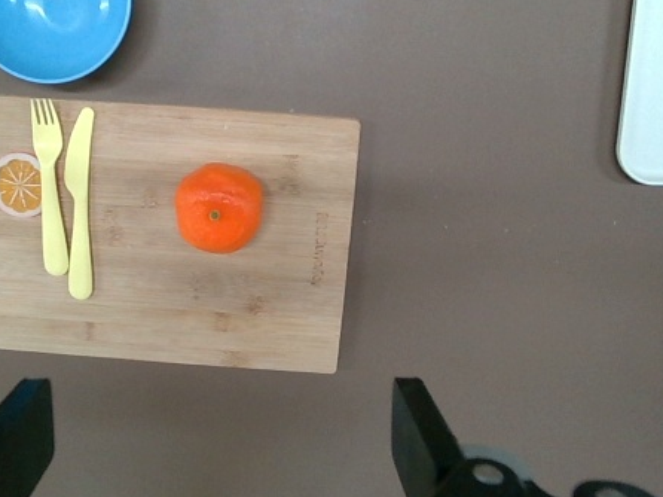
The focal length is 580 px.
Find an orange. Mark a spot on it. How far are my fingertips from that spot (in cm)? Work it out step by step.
Where the fingertips would meet: at (224, 391), depth ≈ 16.4 cm
Orange: at (217, 197), depth ≈ 44.9 cm
Ahead = object depth − fingertip depth = 44.9 − 16.4 = 28.5 cm
Right of the fingertips ≈ -2.3 cm
Down from the fingertips ≈ -4.4 cm
Straight-line distance = √(ahead² + right² + down²) = √(28.5² + (-2.3)² + (-4.4)²) = 28.9 cm
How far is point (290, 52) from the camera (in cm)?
49.5
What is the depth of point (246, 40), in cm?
49.4
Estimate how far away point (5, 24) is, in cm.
46.8
